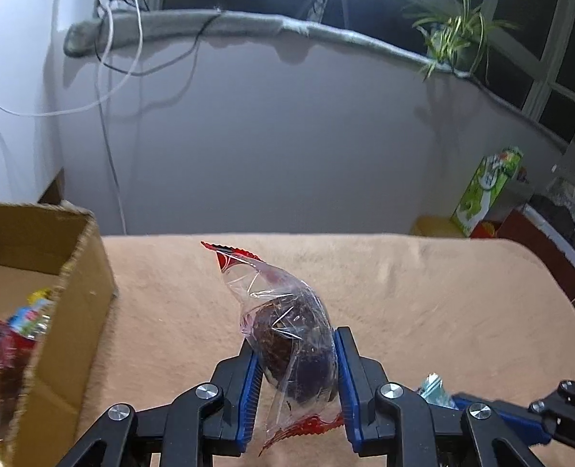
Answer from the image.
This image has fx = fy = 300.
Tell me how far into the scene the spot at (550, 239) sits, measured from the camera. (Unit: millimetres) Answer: 544 mm.
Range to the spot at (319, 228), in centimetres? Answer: 78.3 cm.
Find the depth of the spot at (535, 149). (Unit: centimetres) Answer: 72.1 cm.
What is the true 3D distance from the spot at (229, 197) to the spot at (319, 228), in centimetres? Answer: 25.6 cm.
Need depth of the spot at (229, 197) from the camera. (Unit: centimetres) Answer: 67.1 cm.
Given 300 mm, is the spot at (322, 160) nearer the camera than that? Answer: No.
